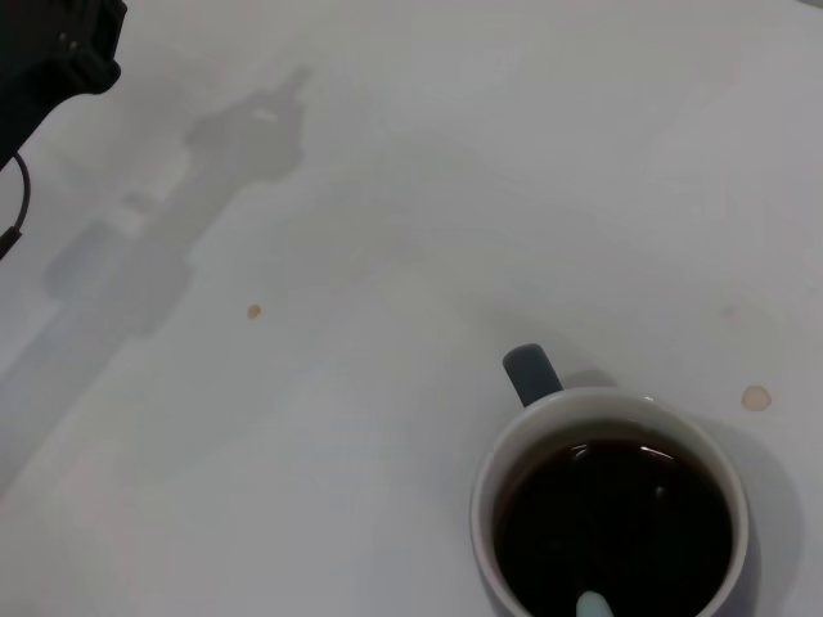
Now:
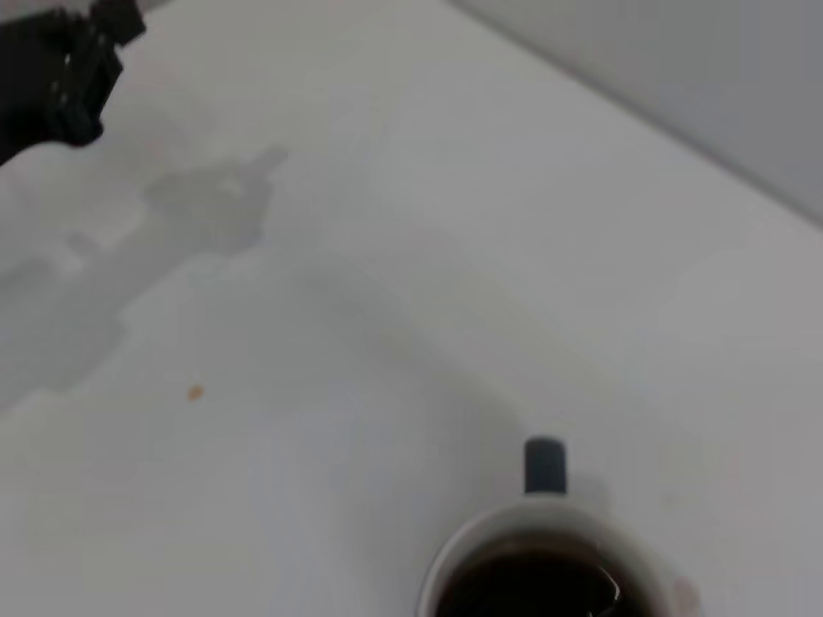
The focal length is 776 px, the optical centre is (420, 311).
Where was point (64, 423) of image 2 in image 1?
[154, 362]
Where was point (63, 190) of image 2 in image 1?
[112, 154]
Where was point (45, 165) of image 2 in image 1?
[91, 134]
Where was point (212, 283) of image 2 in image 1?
[262, 211]
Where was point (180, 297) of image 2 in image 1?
[235, 230]
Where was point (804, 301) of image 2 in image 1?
out of view
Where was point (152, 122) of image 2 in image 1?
[180, 72]
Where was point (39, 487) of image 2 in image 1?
[142, 422]
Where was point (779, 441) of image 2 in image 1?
out of view
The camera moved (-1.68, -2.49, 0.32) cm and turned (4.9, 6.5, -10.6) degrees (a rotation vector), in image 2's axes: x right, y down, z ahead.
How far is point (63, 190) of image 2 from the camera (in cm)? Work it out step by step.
Match in image 1: (112, 154)
Lens distortion: small
Corrected for the turn = (112, 154) rotated by (-4.9, -6.5, 10.6) degrees = (42, 152)
Parallax in y = 152 - 190 = -38 px
Pixels from centre = 152 - 311 = -159 px
Depth = (focal length * move down - pixels from centre * move ahead) / parallax = (776 * (-2.49) - (-159) * 0.32) / (-38) = (-1932.24 - (-50.88)) / (-38) = -1881.36 / (-38) = 49.5 cm
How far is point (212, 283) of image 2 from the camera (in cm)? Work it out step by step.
Match in image 1: (262, 211)
Lens distortion: small
Corrected for the turn = (262, 211) rotated by (-4.9, -6.5, 10.6) degrees = (186, 240)
Parallax in y = 240 - 283 = -43 px
Pixels from centre = 240 - 311 = -71 px
Depth = (focal length * move down - pixels from centre * move ahead) / parallax = (776 * (-2.49) - (-71) * 0.32) / (-43) = (-1932.24 - (-22.72)) / (-43) = -1909.52 / (-43) = 44.4 cm
